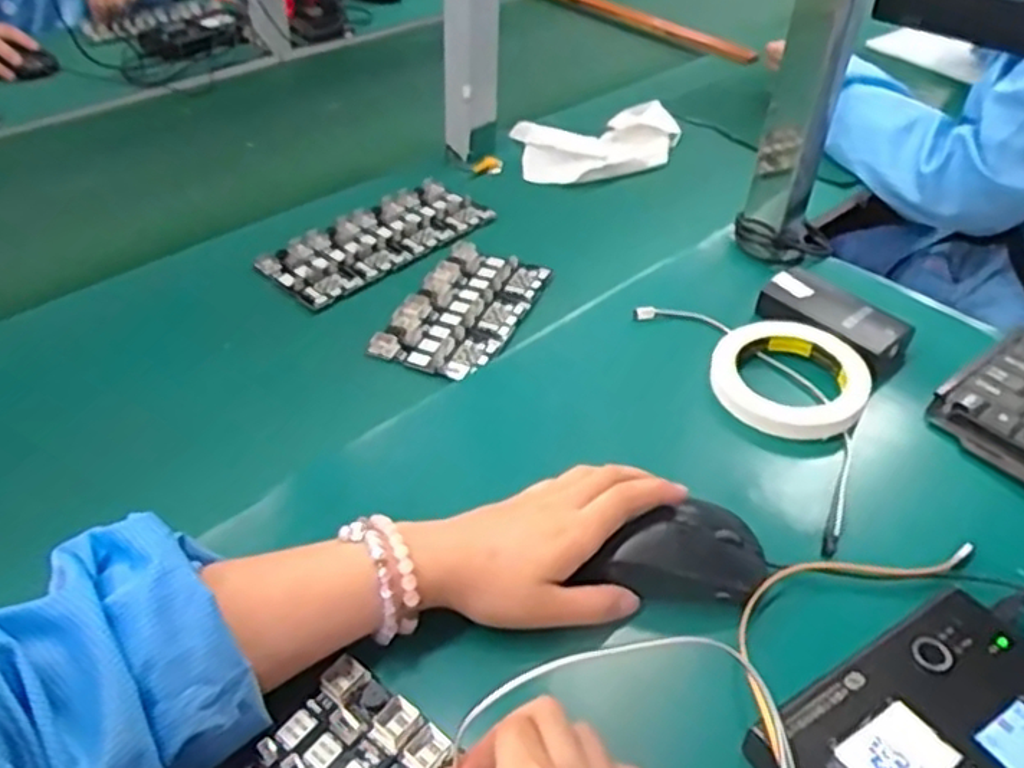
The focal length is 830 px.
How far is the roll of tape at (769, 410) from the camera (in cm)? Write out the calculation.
Endpoints: (709, 381), (872, 381)
Real size ≈ 11.7 cm
Size in the image = 872 - 709 = 163 px
Depth = focal length * real size / size in the image = 830 * 11.7 / 163 = 59.6 cm
